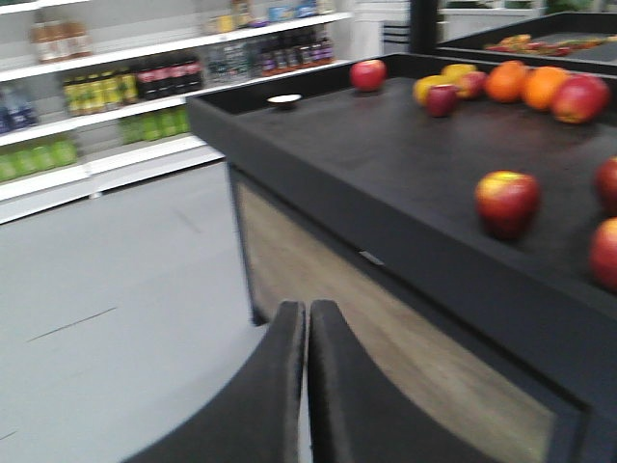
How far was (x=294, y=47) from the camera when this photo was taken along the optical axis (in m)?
3.203

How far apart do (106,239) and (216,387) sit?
120.9 cm

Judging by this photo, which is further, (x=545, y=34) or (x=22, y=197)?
(x=22, y=197)

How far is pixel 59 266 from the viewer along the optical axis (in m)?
2.122

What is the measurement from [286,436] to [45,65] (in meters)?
2.971

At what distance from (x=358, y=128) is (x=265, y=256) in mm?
433

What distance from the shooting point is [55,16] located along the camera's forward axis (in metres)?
2.746

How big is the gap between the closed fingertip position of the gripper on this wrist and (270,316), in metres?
1.356

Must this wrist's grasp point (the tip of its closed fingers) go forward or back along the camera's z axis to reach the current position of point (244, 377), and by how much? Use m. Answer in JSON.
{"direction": "back", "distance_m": 0.038}

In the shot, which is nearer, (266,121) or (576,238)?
(576,238)

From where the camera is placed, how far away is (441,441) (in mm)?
63

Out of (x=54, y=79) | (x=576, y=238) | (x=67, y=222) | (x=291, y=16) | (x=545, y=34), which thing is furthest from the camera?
(x=291, y=16)

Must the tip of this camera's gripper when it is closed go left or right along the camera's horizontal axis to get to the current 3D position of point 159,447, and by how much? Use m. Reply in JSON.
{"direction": "left", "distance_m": 0.018}

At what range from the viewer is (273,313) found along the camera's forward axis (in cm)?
140.5

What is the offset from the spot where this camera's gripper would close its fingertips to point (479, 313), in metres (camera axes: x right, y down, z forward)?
(0.181, 0.069, 0.379)

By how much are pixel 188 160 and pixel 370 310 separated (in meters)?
2.361

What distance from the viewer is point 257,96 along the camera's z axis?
1361mm

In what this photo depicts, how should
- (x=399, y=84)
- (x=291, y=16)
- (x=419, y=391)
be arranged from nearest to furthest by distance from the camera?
(x=419, y=391) → (x=399, y=84) → (x=291, y=16)

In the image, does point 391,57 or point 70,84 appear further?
point 70,84

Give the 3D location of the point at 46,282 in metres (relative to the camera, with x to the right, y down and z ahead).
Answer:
(-1.079, 0.267, 2.017)

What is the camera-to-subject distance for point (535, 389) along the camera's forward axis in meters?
0.550

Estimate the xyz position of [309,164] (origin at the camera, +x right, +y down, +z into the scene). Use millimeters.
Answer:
(7, -84, 746)

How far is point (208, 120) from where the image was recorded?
113.7 cm

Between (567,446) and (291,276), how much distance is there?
0.722 m

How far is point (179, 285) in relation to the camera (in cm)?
187.4

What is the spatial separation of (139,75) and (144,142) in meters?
0.441

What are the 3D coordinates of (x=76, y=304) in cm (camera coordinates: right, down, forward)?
(-87.4, 33.0, 184.6)
